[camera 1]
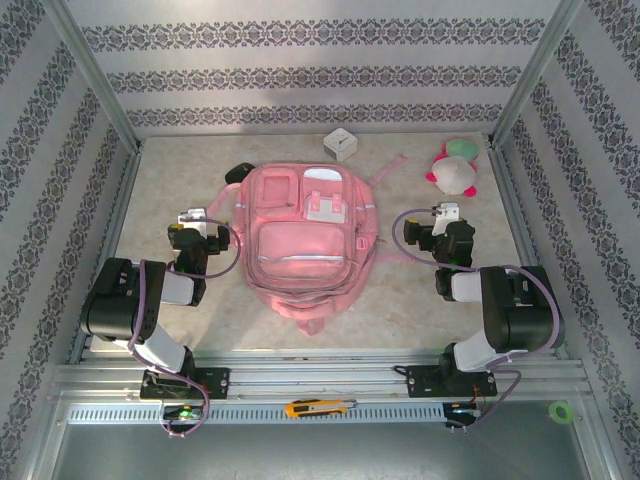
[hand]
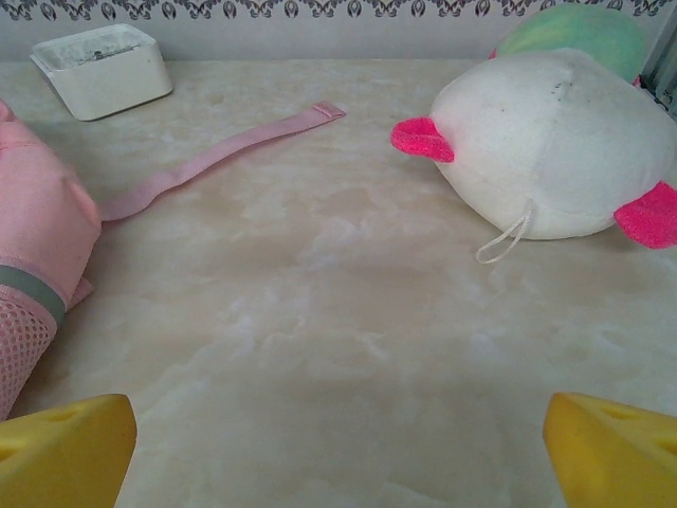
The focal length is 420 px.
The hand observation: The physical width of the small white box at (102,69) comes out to 9 cm.
